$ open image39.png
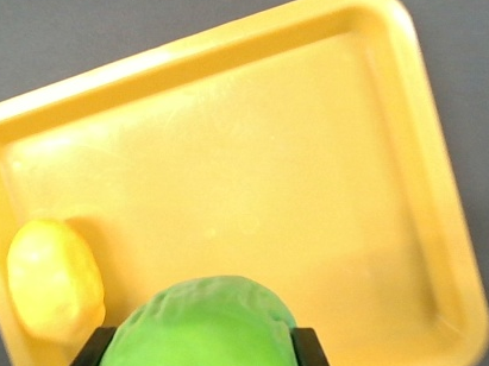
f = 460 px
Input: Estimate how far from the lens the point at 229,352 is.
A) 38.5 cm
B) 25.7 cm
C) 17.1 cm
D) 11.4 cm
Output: D
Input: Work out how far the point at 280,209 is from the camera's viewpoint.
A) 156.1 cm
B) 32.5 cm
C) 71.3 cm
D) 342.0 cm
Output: B
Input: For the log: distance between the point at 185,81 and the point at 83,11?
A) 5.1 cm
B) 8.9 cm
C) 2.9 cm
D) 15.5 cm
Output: B
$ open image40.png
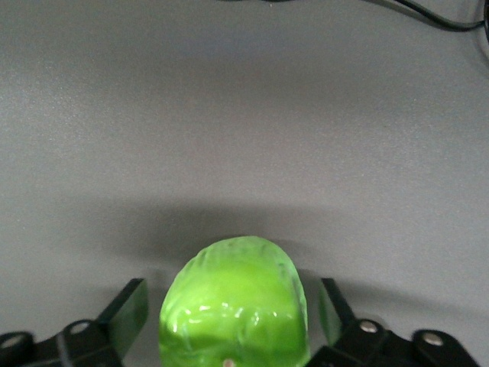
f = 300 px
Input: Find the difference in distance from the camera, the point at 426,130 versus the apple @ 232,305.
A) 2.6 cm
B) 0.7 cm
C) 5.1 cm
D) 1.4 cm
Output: C
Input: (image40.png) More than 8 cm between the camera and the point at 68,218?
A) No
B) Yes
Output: B
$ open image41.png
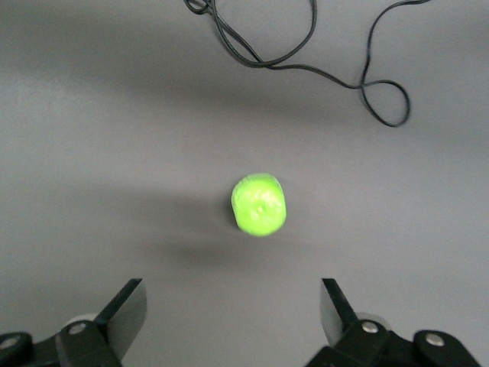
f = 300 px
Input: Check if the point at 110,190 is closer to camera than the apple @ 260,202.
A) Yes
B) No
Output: B
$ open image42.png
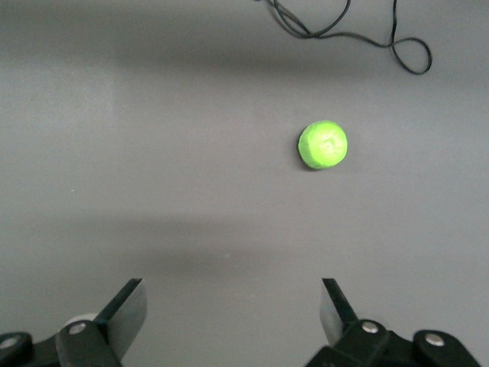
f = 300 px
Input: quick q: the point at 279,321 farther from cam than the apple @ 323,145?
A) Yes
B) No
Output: A
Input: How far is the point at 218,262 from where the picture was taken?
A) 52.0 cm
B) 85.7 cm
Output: A
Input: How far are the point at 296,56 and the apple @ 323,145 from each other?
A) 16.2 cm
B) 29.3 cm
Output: A
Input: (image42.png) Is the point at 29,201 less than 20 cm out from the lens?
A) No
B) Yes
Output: A
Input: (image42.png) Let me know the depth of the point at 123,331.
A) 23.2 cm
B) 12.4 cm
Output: B
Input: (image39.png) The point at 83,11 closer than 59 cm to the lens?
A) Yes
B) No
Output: A
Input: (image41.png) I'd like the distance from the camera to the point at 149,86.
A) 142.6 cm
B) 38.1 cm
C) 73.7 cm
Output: B
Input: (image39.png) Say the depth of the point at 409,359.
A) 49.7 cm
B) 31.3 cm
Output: B
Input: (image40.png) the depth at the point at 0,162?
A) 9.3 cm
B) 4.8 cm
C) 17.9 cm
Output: C
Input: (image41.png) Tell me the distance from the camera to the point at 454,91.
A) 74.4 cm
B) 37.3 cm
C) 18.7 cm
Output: B
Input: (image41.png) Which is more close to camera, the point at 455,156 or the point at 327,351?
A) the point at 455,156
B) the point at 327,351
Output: B
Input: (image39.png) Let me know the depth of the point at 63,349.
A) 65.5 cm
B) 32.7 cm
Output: B
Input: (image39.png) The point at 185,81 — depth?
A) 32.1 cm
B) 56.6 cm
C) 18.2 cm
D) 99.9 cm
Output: A
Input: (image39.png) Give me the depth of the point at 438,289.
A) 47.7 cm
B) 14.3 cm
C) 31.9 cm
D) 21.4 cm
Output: C
